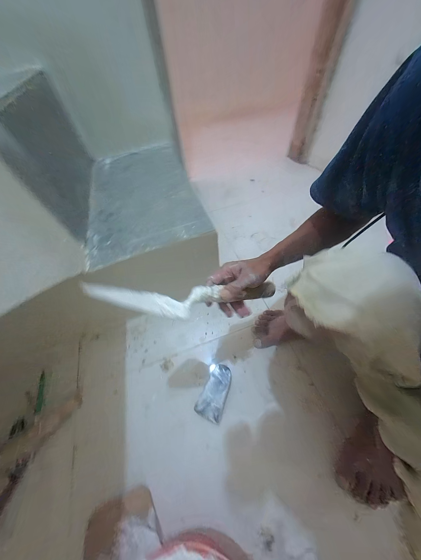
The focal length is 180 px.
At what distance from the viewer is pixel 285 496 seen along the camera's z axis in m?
0.378

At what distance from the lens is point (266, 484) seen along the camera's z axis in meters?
0.389

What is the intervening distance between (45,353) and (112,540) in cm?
45.9

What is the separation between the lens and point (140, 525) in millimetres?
348

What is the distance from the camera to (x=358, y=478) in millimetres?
367

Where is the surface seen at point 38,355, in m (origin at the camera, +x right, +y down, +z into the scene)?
(-0.505, 0.222, 0.535)

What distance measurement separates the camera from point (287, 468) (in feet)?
1.317

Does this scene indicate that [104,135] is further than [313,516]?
Yes

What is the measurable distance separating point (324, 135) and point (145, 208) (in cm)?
112.7

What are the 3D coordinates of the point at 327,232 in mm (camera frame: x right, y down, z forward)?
(229, -93, 356)

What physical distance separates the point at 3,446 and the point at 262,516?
0.598 meters

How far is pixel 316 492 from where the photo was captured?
0.377 m

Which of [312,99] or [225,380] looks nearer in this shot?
[225,380]

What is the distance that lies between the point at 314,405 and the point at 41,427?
68.1 cm

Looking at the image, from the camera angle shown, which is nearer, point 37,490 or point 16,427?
point 37,490

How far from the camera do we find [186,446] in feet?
1.381

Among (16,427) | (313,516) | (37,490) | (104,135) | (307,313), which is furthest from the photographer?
(104,135)

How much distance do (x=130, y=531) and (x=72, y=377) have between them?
0.360 m

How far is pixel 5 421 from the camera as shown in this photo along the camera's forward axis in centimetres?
45.5

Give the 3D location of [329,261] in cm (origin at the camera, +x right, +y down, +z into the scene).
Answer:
(12.5, -2.0, 19.1)

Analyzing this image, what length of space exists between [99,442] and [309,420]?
1.649 ft

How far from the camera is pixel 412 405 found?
0.222 meters

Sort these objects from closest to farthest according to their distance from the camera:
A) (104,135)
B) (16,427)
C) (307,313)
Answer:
1. (307,313)
2. (16,427)
3. (104,135)
